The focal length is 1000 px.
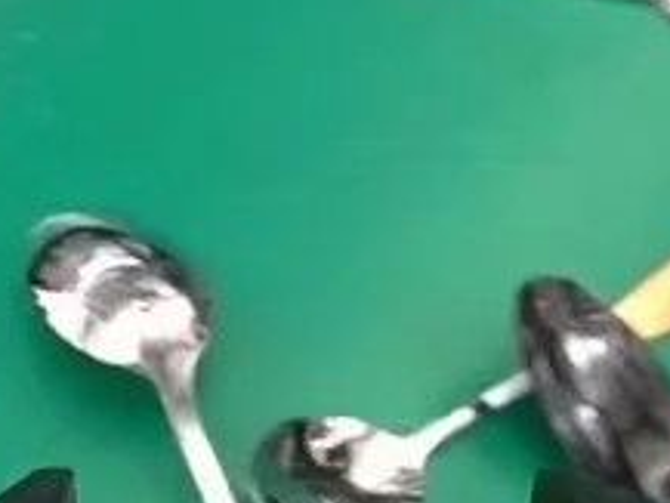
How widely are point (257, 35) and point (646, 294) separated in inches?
5.58

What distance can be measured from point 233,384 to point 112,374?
2.9cm

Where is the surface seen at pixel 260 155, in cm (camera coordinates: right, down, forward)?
(-2.2, -2.7, 29.0)

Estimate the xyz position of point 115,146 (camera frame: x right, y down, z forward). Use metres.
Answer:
(-0.062, -0.029, 0.277)

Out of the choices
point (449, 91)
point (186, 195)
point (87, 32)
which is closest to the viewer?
point (186, 195)

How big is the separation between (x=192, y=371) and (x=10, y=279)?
0.05 meters

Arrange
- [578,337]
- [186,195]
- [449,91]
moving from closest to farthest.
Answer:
[578,337] → [186,195] → [449,91]

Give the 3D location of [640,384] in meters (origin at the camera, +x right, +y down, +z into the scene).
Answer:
(0.070, 0.031, 0.240)

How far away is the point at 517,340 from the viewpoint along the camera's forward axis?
244 millimetres

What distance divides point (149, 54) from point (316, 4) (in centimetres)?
6.6

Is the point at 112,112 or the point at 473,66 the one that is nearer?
the point at 112,112

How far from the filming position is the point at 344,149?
0.30 metres

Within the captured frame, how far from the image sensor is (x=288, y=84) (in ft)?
1.03

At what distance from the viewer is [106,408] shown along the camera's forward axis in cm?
22.3

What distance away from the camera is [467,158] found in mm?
312

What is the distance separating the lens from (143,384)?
0.23 m

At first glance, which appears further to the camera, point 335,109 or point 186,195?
point 335,109

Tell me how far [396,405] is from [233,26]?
0.14m

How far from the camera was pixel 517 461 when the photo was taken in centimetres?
24.4

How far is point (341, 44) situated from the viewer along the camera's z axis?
13.11 inches

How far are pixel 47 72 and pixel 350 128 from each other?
0.09 metres

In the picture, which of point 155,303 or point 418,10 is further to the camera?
point 418,10

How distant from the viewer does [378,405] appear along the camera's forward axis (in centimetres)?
24.4
